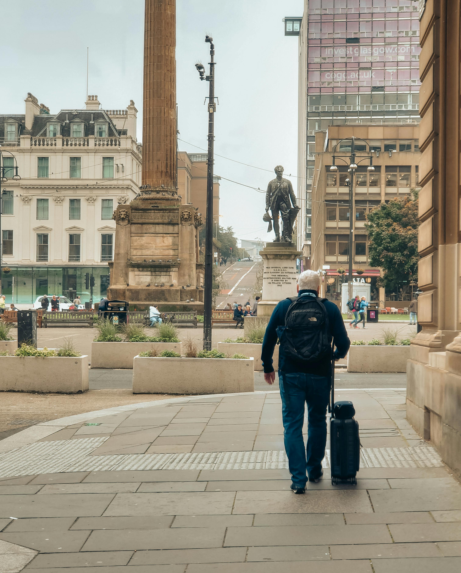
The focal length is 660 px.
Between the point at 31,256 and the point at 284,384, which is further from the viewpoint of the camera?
the point at 31,256

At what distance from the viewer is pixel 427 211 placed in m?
7.67

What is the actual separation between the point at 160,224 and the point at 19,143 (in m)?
43.1

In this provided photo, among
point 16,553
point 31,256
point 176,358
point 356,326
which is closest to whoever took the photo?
point 16,553

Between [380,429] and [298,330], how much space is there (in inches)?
111

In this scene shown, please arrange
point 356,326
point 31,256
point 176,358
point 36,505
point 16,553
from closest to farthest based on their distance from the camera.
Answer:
point 16,553
point 36,505
point 176,358
point 356,326
point 31,256

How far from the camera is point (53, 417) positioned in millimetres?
9820

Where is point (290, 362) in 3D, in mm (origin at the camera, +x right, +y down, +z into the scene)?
(503, 636, 5465)

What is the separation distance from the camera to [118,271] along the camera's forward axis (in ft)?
108

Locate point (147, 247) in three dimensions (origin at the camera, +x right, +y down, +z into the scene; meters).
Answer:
(-4.17, -1.95, 33.12)

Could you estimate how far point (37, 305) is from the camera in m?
46.9

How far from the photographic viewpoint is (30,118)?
70.2m

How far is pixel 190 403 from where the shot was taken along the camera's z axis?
394 inches

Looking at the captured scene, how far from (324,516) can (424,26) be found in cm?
625

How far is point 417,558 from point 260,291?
62.6 metres

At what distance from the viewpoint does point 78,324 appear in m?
32.2

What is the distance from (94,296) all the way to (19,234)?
10515 mm

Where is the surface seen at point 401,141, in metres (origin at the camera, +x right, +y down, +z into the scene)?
(20.22, -17.24, 77.56)

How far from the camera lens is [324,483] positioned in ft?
18.5

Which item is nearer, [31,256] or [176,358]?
[176,358]

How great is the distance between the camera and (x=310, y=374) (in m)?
5.44

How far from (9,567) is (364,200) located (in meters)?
71.8

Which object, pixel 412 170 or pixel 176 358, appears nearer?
pixel 176 358
